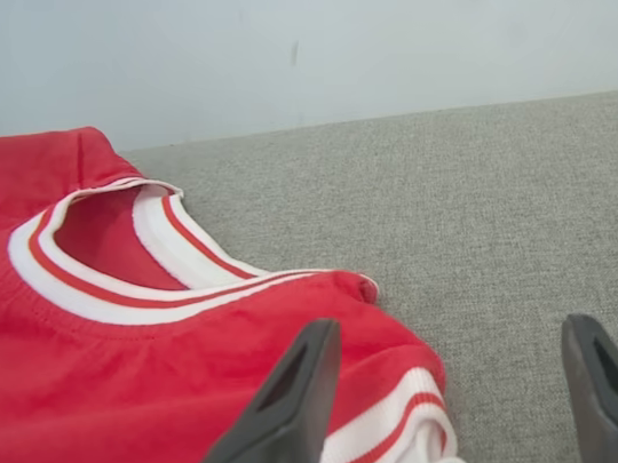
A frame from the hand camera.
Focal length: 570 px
the spot at pixel x=476, y=436/the spot at pixel x=597, y=141 farther from lens: The spot at pixel x=597, y=141.
the spot at pixel x=243, y=165 camera depth: 0.31 m.
more remote of the spot at pixel x=299, y=298 and the spot at pixel x=339, y=180: The spot at pixel x=339, y=180.
closer to viewer the spot at pixel x=608, y=422 vs the spot at pixel x=7, y=374: The spot at pixel x=608, y=422.
